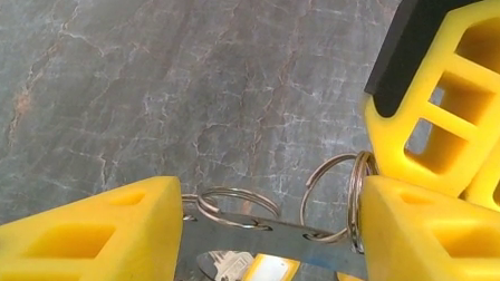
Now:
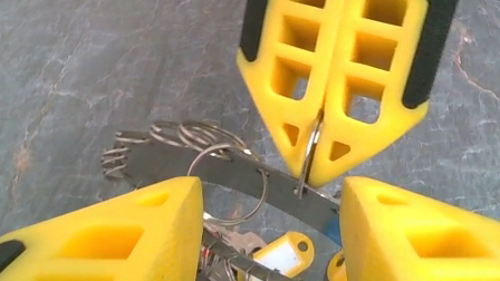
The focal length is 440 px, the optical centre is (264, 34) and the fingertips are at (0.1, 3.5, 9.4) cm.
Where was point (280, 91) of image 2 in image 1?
[413, 157]
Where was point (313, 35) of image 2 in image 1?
[469, 96]
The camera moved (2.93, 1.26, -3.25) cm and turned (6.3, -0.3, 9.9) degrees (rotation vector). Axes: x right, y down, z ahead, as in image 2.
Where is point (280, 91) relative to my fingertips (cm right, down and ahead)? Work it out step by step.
Match in image 1: (413, 157)
Lens distortion: small
With the camera's turn undone = (413, 157) rotated by (-6.3, 0.3, -9.9) degrees = (445, 182)
Shift in x = 445 − 280 = 165 px
Pixels from centre = 445 − 264 = 181 px
Depth = (focal length × move right − pixels from centre × move ahead) ÷ shift = (440 × 2.93 − 181 × (-3.25)) ÷ 165 = (1289.2 − (-588.25)) ÷ 165 = 1877.45 ÷ 165 = 11.4 cm
Right of the camera = (x − centre x) × depth ÷ focal length = (280 − 264) × 11.4 ÷ 440 = 0.4 cm
Down from the camera = (y − centre y) × depth ÷ focal length = (91 − 34) × 11.4 ÷ 440 = 1.5 cm
Offset = (right, down, depth) − fingertips = (0.4, 1.5, 11.4) − (0.1, 3.5, 9.4) = (0.3, -2.0, 2.0) cm
Is that point where the fingertips would close? no
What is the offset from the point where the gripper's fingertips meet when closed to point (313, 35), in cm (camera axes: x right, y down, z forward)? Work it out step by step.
Match in image 1: (469, 96)
Lens distortion: small
With the camera's turn undone = (469, 96) rotated by (-6.3, 0.3, -9.9) degrees = (487, 109)
Shift in x = 487 − 313 = 174 px
Pixels from centre = 487 − 264 = 223 px
Depth = (focal length × move right − pixels from centre × move ahead) ÷ shift = (440 × 2.93 − 223 × (-3.25)) ÷ 174 = (1289.2 − (-724.75)) ÷ 174 = 2013.95 ÷ 174 = 11.6 cm
Right of the camera = (x − centre x) × depth ÷ focal length = (313 − 264) × 11.6 ÷ 440 = 1.3 cm
Down from the camera = (y − centre y) × depth ÷ focal length = (35 − 34) × 11.6 ÷ 440 = 0.0 cm
Offset = (right, down, depth) − fingertips = (1.3, 0.0, 11.6) − (0.1, 3.5, 9.4) = (1.2, -3.5, 2.2) cm
Is that point where the fingertips would close? no
